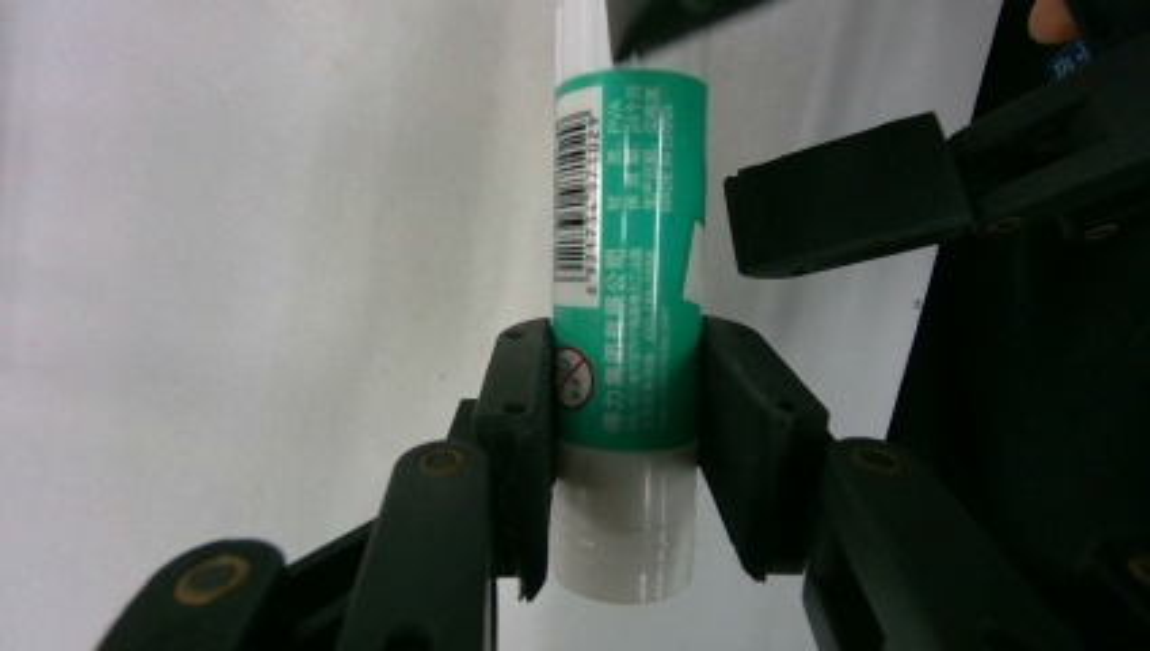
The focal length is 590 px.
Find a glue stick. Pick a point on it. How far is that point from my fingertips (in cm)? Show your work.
Where the fingertips would meet: at (625, 365), depth ~ 11.4 cm
Glue stick: at (627, 112), depth ~ 7.5 cm
Forward = object depth - fingertip depth = 7.5 - 11.4 = -3.9 cm
Right of the fingertips ~ -0.3 cm
Down from the fingertips ~ -3.5 cm
Distance = sqrt(forward**2 + right**2 + down**2) = sqrt((-3.9)**2 + (-0.3)**2 + (-3.5)**2) = 5.2 cm
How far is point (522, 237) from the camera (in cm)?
17.2
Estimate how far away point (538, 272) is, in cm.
17.4
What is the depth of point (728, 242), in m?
0.177
